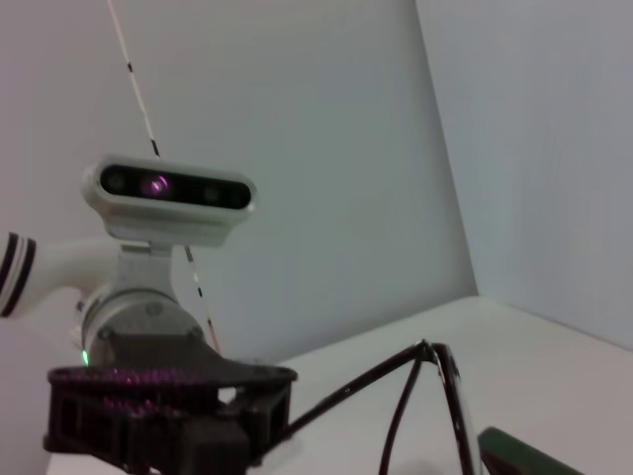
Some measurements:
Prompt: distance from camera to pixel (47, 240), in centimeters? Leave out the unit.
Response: 65.0

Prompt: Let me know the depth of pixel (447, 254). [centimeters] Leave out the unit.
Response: 85.3

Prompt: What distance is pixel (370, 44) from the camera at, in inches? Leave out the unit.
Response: 29.3

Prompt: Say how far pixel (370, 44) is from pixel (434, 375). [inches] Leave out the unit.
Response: 16.0

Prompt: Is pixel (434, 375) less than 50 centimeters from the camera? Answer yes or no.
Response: No

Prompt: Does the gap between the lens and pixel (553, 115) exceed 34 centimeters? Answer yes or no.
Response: Yes

